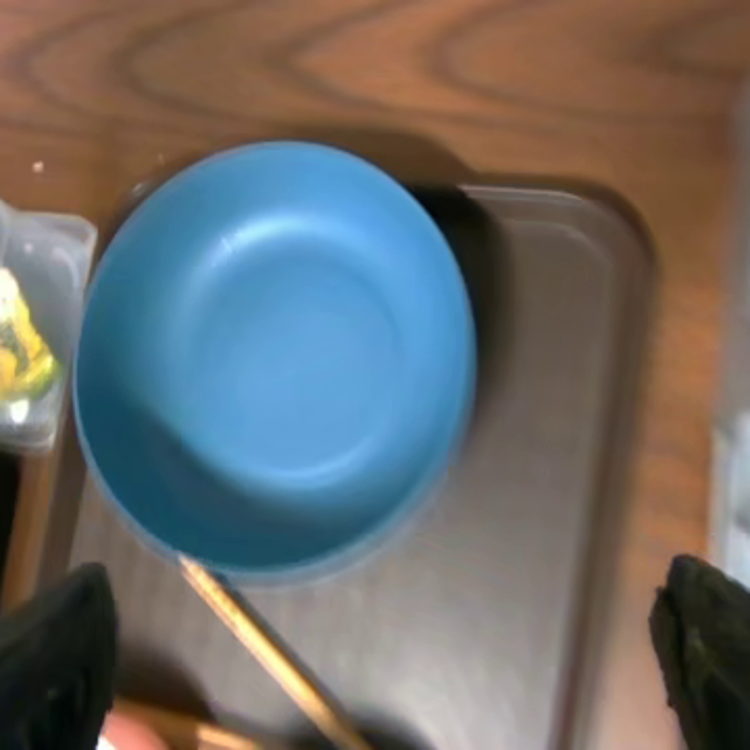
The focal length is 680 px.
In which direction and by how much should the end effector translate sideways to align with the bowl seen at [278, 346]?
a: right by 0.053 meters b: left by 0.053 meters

b

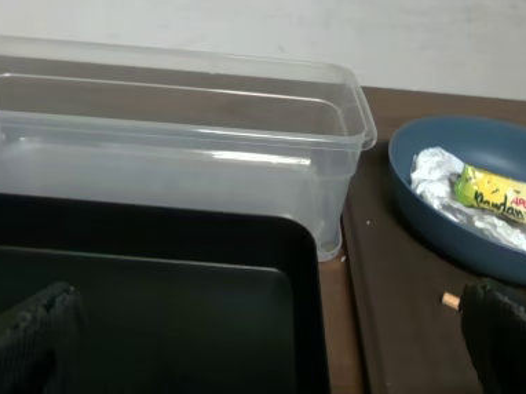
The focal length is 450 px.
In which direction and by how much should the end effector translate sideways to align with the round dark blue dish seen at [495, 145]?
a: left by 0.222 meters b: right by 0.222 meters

b

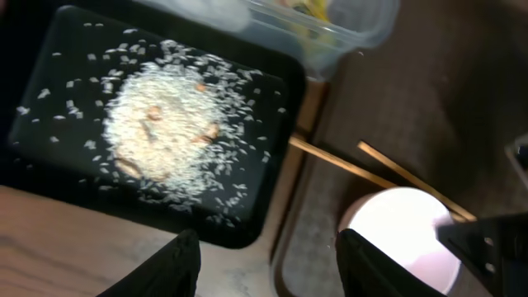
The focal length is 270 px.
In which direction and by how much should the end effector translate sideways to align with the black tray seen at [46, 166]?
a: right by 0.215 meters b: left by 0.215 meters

b

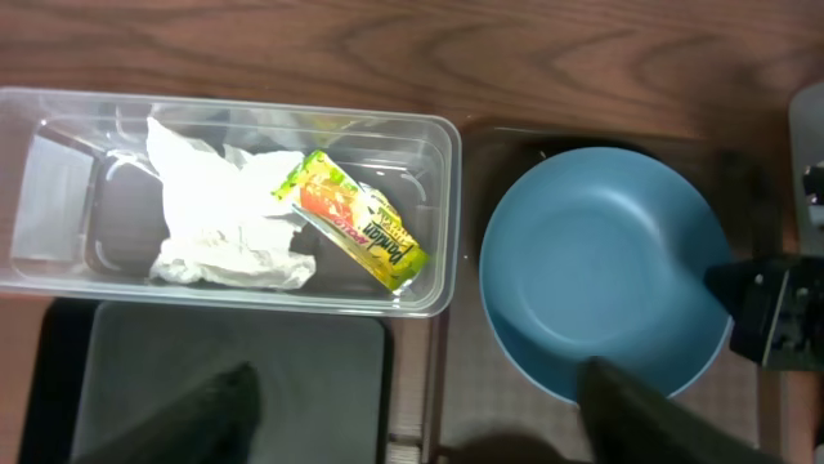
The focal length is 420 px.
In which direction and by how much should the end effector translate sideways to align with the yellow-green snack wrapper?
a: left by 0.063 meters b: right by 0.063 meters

a

